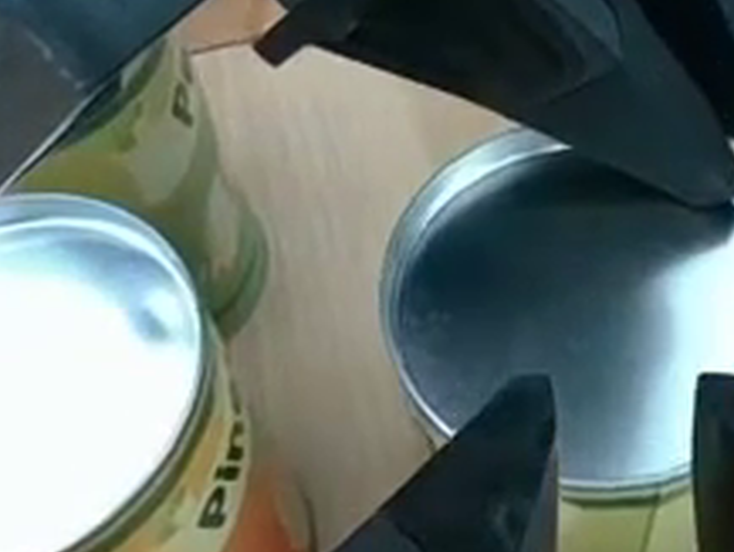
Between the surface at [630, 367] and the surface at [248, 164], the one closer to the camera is the surface at [630, 367].
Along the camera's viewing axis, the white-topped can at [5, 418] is 18.1 cm out.
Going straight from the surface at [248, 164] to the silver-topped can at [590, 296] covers 16.9 cm.
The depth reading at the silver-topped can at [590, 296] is 17.2 cm.
